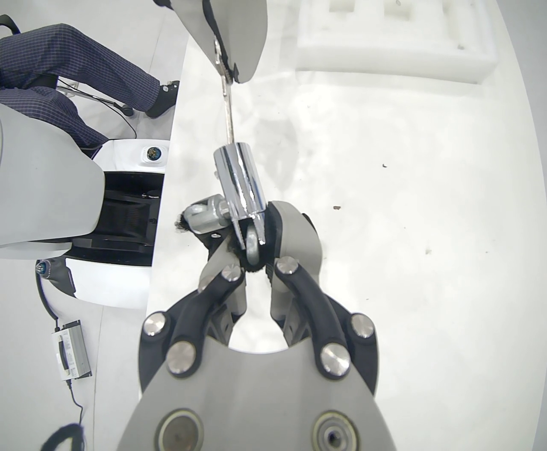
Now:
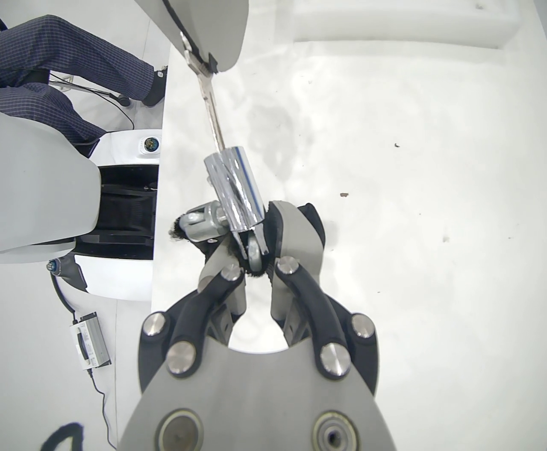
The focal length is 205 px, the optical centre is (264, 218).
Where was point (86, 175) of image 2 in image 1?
[91, 177]
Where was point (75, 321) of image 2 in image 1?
[57, 328]
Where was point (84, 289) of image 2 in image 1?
[72, 294]
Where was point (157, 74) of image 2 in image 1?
[163, 88]
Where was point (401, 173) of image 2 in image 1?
[389, 190]
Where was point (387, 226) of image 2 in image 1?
[376, 237]
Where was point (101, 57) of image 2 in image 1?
[110, 67]
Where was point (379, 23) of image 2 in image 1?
[372, 58]
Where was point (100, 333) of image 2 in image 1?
[83, 342]
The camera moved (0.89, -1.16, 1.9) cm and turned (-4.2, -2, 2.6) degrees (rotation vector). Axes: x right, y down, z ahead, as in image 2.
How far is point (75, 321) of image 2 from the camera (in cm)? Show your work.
Match in image 1: (57, 328)
Lens distortion: too large to triangulate
Estimated depth ≈ 103.5 cm
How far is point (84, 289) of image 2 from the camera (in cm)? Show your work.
Match in image 1: (72, 294)
Lens distortion: too large to triangulate
Estimated depth ≈ 69.4 cm
